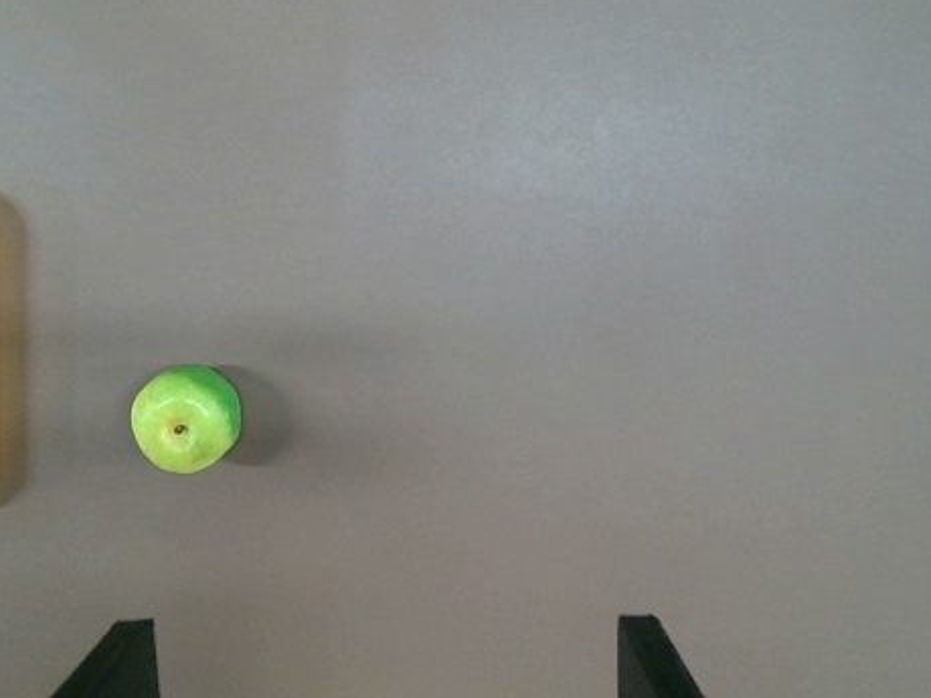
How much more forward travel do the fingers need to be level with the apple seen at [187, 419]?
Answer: About 41 cm along the axis.
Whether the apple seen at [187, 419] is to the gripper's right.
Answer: no
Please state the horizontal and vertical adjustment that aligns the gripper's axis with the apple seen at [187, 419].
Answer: Move the gripper 17 cm left and 4 cm down.
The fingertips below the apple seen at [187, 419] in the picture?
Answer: Yes.
